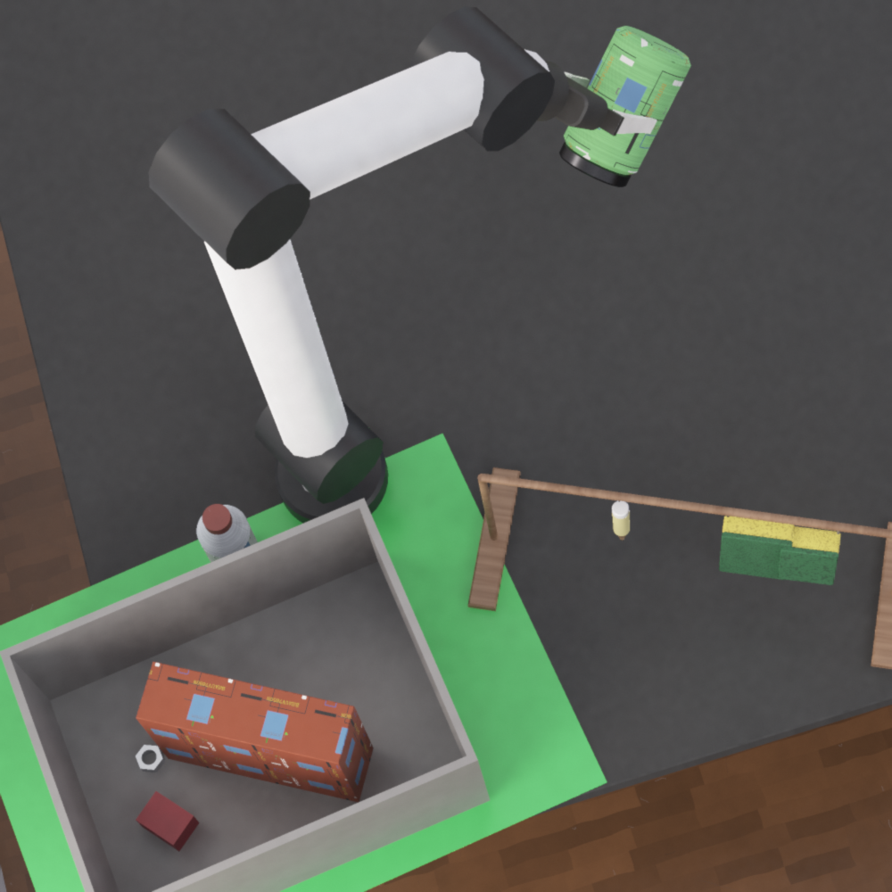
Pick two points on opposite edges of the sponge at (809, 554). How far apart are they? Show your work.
True span ≈ 5.5 cm
Endpoints: (781, 551), (837, 558)
Apparent span = sqrt((837 - 781)^2 + (558 - 551)^2) = 56 px
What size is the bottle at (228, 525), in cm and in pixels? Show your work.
True span ≈ 5.4 cm
Endpoints: (199, 539), (246, 518)
Apparent span = sqrt((246 - 199)^2 + (539 - 518)^2) = 51 px
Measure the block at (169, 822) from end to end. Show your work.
True span ≈ 5.5 cm
Endpoints: (146, 806), (189, 836)
Apparent span = sqrt((189 - 146)^2 + (836 - 806)^2) = 52 px
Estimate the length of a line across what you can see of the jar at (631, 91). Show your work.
True span ≈ 15.5 cm
Endpoints: (589, 175), (658, 38)
Apparent span = sqrt((658 - 589)^2 + (175 - 38)^2) = 153 px
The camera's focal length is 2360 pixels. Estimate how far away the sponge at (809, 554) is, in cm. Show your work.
Depth = focal length * true span / apparent span = 2360 * 5.5 / 56 = 231.8 cm
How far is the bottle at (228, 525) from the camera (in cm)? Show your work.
Depth = focal length * true span / apparent span = 2360 * 5.4 / 51 = 249.9 cm
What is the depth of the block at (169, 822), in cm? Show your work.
Depth = focal length * true span / apparent span = 2360 * 5.5 / 52 = 249.6 cm
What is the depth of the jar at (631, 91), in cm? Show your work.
Depth = focal length * true span / apparent span = 2360 * 15.5 / 153 = 239.1 cm
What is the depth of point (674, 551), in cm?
254.2
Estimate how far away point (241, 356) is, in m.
2.674
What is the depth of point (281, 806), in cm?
247.2
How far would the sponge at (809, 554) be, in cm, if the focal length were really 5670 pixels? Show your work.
Depth = focal length * true span / apparent span = 5670 * 5.5 / 56 = 556.9 cm
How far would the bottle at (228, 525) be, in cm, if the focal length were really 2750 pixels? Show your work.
Depth = focal length * true span / apparent span = 2750 * 5.4 / 51 = 291.2 cm
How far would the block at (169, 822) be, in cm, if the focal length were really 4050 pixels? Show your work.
Depth = focal length * true span / apparent span = 4050 * 5.5 / 52 = 428.4 cm
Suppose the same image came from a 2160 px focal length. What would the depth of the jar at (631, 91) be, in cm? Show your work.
Depth = focal length * true span / apparent span = 2160 * 15.5 / 153 = 218.8 cm
